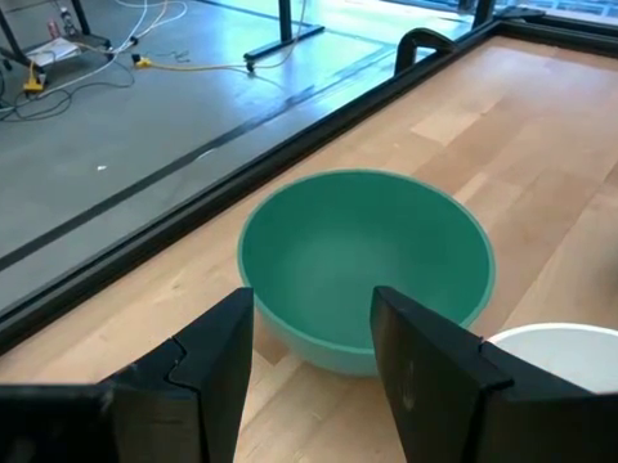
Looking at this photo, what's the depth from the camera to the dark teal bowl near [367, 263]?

322 millimetres

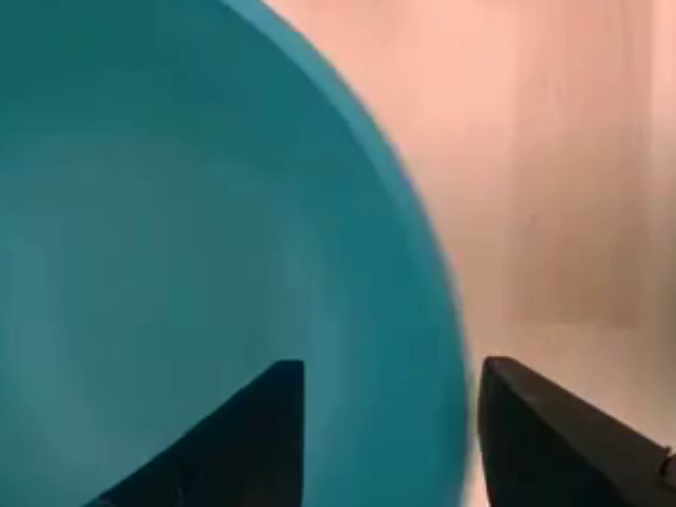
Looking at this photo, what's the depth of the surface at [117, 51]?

155 millimetres

